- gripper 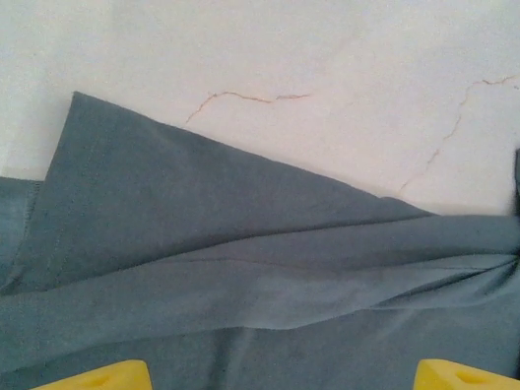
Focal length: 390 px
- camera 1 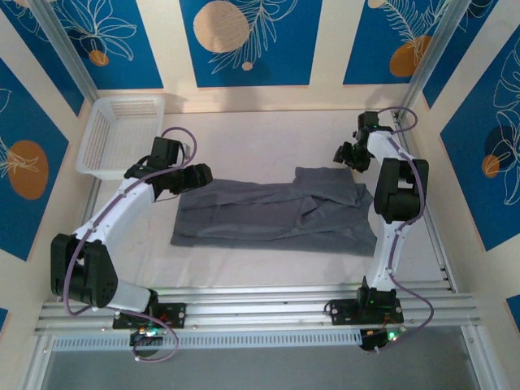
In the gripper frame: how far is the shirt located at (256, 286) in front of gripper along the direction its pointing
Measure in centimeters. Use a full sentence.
The approach-axis offset between the TCP and the shirt located at (256, 286) is 12.5 centimetres.

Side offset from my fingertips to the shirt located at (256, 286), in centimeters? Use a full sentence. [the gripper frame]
In the left-right direction, the shirt located at (256, 286) is displaced from the claw by 1.4 centimetres to the left.

